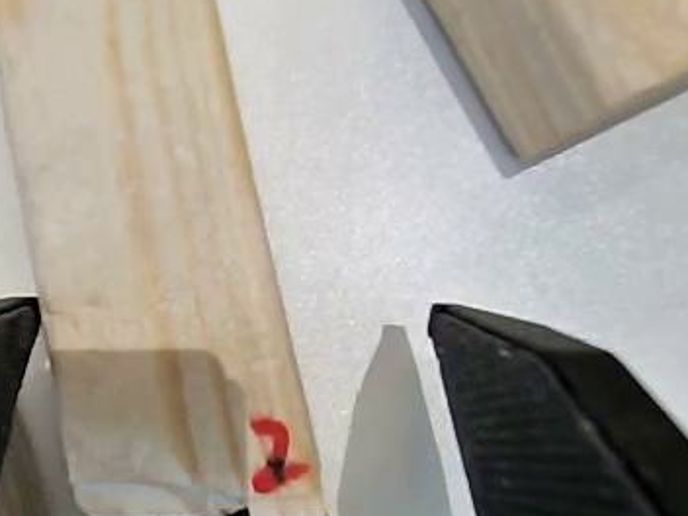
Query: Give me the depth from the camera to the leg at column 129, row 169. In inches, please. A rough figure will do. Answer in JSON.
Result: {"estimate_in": 4}
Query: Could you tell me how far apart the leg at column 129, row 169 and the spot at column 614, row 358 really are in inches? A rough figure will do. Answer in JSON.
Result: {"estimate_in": 3}
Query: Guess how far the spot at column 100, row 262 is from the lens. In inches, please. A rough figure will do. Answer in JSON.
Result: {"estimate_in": 4}
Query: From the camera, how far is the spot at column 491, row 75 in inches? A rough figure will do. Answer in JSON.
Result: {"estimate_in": 5}
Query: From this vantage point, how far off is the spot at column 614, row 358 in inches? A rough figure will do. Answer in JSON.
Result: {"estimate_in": 3}
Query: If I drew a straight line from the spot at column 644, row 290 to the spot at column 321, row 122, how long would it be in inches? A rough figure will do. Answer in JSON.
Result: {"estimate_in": 3}
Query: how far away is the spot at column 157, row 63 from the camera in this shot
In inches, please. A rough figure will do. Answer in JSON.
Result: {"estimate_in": 4}
